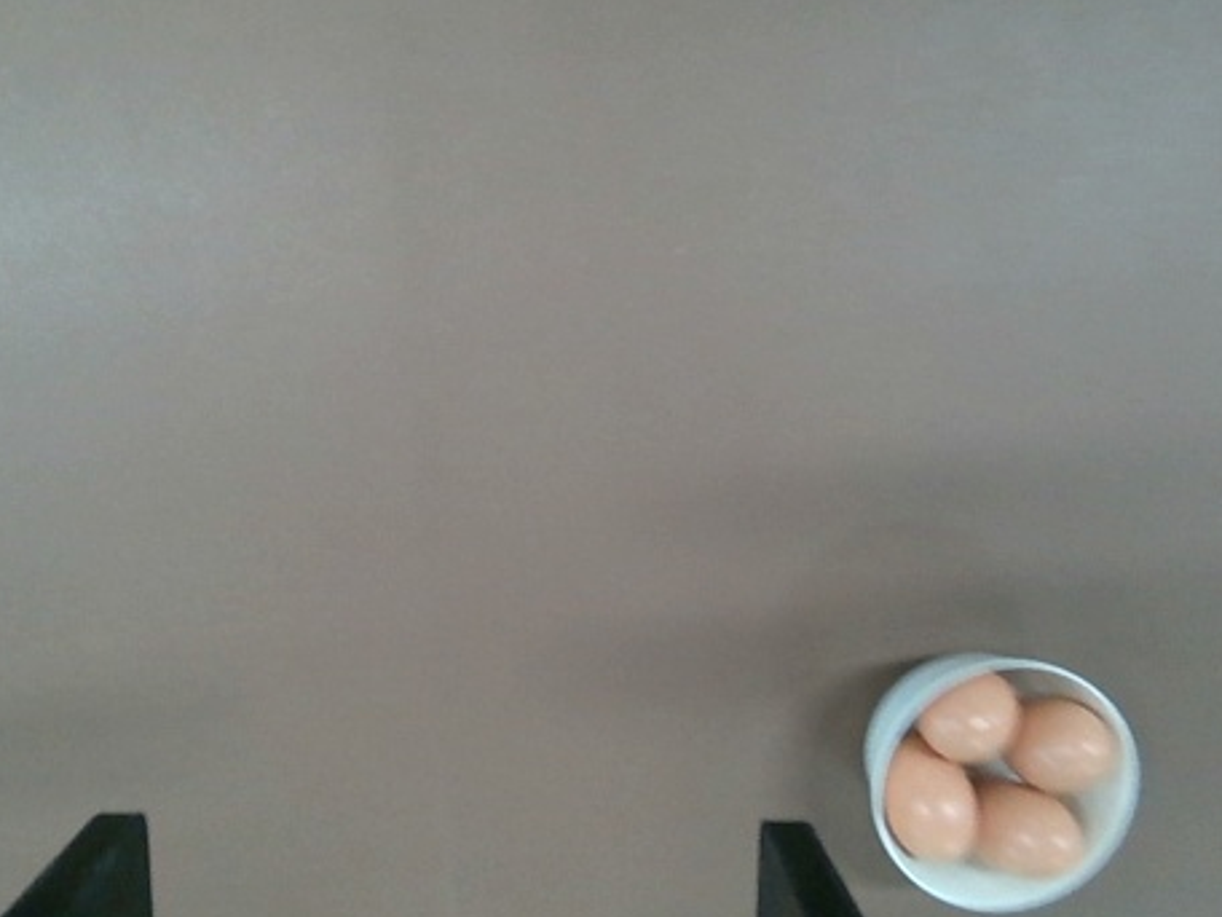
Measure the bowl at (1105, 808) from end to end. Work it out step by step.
Real span ~ 12.2 cm
Endpoints: (869, 784), (1137, 784)
Apparent span = 1137 - 869 = 268 px
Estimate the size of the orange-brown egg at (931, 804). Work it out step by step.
Real span ~ 4.7 cm
Endpoints: (931, 752), (931, 859)
Apparent span = 859 - 752 = 107 px
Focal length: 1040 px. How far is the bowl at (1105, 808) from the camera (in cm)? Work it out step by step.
Depth = focal length * real span / apparent span = 1040 * 12.2 / 268 = 47.3 cm
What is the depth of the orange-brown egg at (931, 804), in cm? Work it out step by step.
Depth = focal length * real span / apparent span = 1040 * 4.7 / 107 = 45.7 cm
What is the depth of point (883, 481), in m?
0.482
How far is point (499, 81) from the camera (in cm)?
45.2
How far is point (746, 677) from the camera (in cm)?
49.4
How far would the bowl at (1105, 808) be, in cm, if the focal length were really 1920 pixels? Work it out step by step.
Depth = focal length * real span / apparent span = 1920 * 12.2 / 268 = 87.4 cm
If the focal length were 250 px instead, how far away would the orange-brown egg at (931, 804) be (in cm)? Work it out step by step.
Depth = focal length * real span / apparent span = 250 * 4.7 / 107 = 11.0 cm
